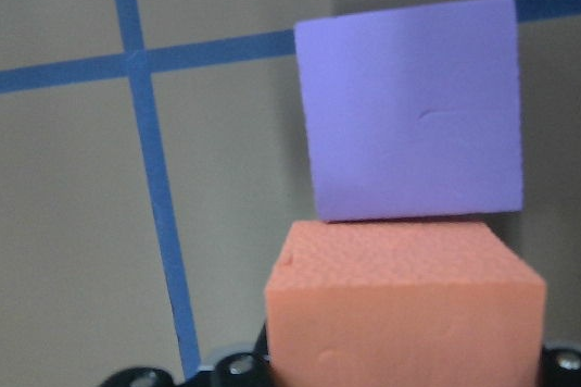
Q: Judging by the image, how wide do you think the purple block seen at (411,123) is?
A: 6 cm
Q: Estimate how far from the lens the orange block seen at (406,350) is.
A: 11 cm
